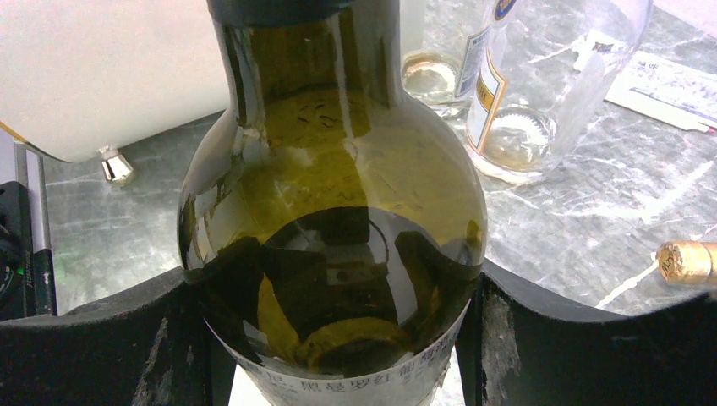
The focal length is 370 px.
Input: If something is placed just right of the gold cap at pixel (686, 257) in the picture, is it on the side of the gold cap at pixel (686, 257) that faces the bottle at pixel (332, 219)?
Output: no
Input: Dragging both straight at the camera, does the gold cap at pixel (686, 257) reach it before the bottle at pixel (332, 219)?
Output: no
Input: If objects are stored in an array ordered by image column, with index 0 at the left, which gets index 0: the gold cap at pixel (686, 257) or the bottle at pixel (332, 219)?
Output: the bottle
